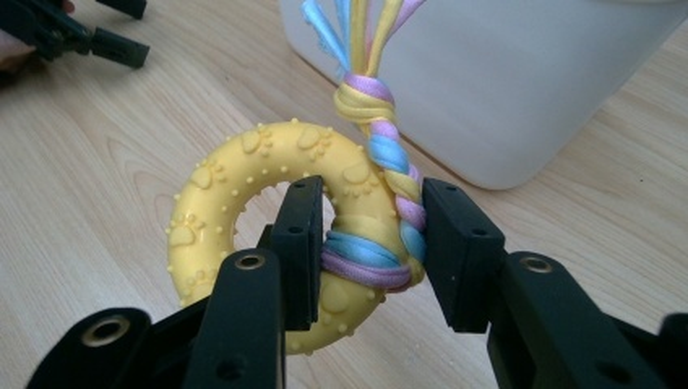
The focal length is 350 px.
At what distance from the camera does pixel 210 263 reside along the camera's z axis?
84 millimetres

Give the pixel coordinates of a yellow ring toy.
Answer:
(245,219)

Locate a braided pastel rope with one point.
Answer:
(382,146)

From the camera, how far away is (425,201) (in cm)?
8.7

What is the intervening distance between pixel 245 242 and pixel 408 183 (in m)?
0.174

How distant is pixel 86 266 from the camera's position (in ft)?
0.753

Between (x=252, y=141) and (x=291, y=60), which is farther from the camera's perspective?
(x=291, y=60)

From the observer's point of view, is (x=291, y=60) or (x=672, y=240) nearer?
(x=672, y=240)

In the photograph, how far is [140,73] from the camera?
0.318m

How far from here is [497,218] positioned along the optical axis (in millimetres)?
238

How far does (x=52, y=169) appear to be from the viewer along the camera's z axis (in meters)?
0.269

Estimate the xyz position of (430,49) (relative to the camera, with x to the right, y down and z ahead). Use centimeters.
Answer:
(4.7, -7.8, 19.0)

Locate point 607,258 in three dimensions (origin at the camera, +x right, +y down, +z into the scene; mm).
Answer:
(168, 41, 223)

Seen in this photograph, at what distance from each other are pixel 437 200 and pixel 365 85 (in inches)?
1.32

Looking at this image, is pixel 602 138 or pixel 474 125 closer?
pixel 474 125

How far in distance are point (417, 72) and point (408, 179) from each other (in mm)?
146

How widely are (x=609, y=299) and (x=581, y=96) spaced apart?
13.0cm

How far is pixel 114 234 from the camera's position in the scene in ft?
0.789

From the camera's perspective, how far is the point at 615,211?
238mm
